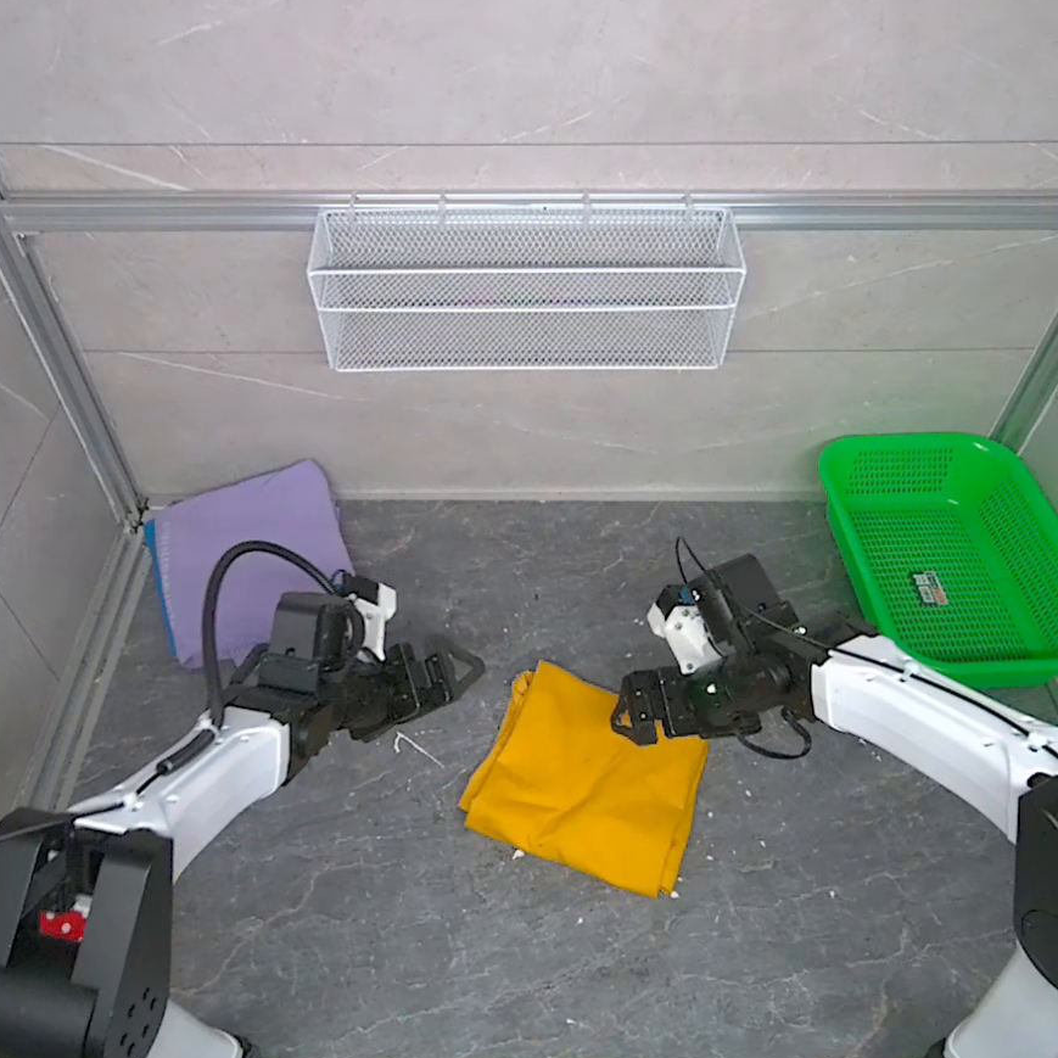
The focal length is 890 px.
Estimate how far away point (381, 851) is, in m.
0.917
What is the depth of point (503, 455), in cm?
121.6
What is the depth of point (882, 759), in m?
0.979
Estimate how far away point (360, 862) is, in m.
0.907
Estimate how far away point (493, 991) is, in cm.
82.7
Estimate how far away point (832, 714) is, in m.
0.637
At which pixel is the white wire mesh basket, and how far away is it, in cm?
(376, 307), 89.8 cm
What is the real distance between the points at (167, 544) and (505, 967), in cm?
66.6
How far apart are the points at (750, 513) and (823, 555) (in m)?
0.114
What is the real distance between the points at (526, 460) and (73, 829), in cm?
83.7
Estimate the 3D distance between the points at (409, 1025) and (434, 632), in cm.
44.7
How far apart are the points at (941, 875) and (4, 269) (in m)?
1.173
